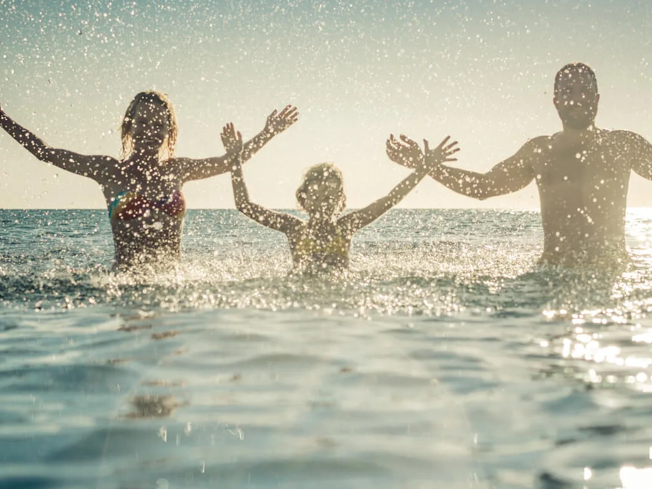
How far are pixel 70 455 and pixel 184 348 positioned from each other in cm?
166

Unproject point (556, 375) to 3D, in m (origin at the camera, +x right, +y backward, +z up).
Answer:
(1.17, -3.34, -0.67)

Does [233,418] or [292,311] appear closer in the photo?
[233,418]

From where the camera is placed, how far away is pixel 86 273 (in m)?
8.31

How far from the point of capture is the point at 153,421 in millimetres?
2823

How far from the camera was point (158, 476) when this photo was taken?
2.28 m

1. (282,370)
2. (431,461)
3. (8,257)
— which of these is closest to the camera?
(431,461)

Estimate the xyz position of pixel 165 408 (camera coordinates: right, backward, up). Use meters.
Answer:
(-0.70, -3.00, -0.72)

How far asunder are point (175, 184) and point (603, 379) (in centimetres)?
568

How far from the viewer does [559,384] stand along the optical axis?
3190 millimetres

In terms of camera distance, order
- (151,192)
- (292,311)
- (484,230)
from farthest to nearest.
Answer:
1. (484,230)
2. (151,192)
3. (292,311)

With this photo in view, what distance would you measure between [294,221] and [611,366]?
4913 millimetres

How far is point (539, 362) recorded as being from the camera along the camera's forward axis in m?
3.61

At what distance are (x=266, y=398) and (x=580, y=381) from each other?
5.02 ft

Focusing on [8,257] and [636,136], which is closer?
[636,136]

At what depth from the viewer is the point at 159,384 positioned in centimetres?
340

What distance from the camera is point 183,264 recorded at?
9.38 m

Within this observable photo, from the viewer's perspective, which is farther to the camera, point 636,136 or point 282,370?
point 636,136

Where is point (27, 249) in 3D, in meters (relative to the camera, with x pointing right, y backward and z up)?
(-7.75, -17.96, -0.12)

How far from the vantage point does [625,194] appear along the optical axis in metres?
7.25

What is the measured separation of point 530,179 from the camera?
25.1 feet

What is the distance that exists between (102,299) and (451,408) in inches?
161

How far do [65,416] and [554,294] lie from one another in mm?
4267
